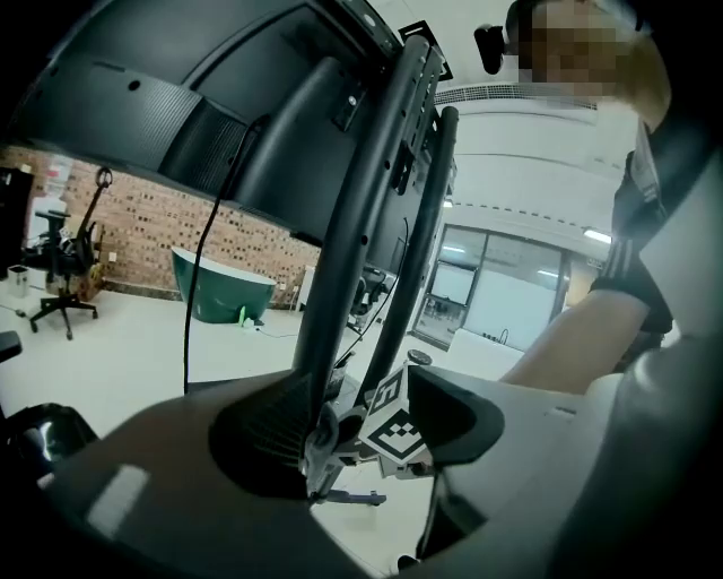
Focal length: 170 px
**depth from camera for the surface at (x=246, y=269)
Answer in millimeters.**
Approximately 2143 millimeters.

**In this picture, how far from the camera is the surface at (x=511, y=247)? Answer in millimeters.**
Approximately 2770 millimeters.

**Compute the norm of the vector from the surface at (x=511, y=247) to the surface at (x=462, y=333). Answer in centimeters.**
Approximately 203.5 centimeters.

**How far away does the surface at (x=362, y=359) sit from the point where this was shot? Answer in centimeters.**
Approximately 200.1 centimeters.

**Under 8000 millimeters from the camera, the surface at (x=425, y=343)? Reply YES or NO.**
YES.

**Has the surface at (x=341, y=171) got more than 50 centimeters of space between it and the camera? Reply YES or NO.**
NO.

